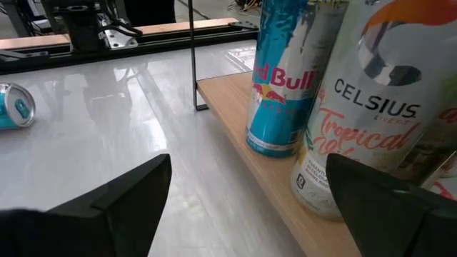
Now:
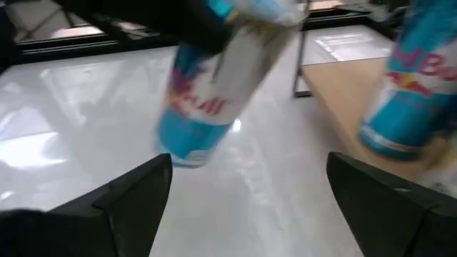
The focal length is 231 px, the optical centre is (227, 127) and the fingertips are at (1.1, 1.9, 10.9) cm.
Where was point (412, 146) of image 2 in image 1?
[284, 145]
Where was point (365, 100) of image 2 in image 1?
[247, 109]
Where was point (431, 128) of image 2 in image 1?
[294, 127]
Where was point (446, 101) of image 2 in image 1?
[296, 105]
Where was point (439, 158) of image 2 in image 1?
[298, 153]
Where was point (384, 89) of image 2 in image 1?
[255, 99]
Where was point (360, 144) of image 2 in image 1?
[248, 149]
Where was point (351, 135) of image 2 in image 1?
[240, 142]
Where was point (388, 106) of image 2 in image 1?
[259, 113]
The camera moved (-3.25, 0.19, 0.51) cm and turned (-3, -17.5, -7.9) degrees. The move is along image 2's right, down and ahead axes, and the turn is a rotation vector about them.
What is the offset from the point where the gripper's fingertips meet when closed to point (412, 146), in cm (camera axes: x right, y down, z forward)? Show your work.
Same point in image 1: (284, 145)
Lens distortion: small
Corrected for the turn = (284, 145) rotated by (3, 17.5, 7.9) degrees = (364, 148)
Disparity in x = 364 - 412 = -48 px
Pixels from centre = 364 - 227 = 137 px
Depth = (focal length * move right - pixels from centre * move ahead) / disparity = (231 * (-3.25) - 137 * 0.51) / (-48) = (-750.75 - 69.87) / (-48) = -820.62 / (-48) = 17.1 cm
Right of the camera: about 13.9 cm
Down from the camera: about 1.4 cm
From the fingertips = (right, down, depth) - fingertips = (13.9, 1.4, 17.1) - (1.1, 1.9, 10.9) = (12.8, -0.5, 6.2) cm
Between the fingers? no
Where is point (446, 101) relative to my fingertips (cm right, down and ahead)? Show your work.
Same point in image 1: (296, 105)
Lens distortion: small
Corrected for the turn = (296, 105) rotated by (3, 17.5, 7.9) degrees = (388, 105)
Disparity in x = 388 - 446 = -58 px
Pixels from centre = 388 - 227 = 161 px
Depth = (focal length * move right - pixels from centre * move ahead) / disparity = (231 * (-3.25) - 161 * 0.51) / (-58) = (-750.75 - 82.11) / (-58) = -832.86 / (-58) = 14.4 cm
Right of the camera: about 13.9 cm
Down from the camera: about -1.6 cm
From the fingertips = (right, down, depth) - fingertips = (13.9, -1.6, 14.4) - (1.1, 1.9, 10.9) = (12.8, -3.5, 3.5) cm
Between the fingers? no
